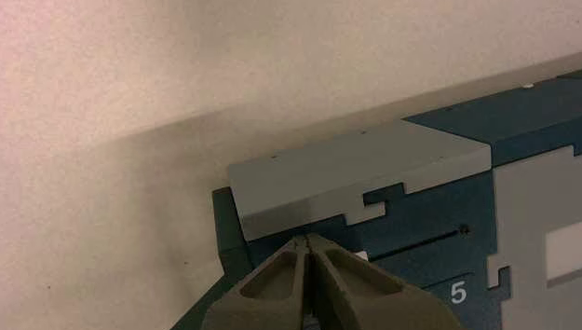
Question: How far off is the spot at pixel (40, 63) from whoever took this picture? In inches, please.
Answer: About 7.5 inches.

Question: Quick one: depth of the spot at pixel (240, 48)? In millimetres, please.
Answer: Somewhere near 210 millimetres.

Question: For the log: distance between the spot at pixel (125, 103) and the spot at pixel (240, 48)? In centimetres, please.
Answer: Around 6.5 centimetres, point to point.

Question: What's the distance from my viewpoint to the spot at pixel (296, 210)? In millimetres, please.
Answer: Estimated at 143 millimetres.

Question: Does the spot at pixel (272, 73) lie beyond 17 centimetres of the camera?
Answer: Yes

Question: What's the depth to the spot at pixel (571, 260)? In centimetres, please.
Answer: Estimated at 18.0 centimetres.

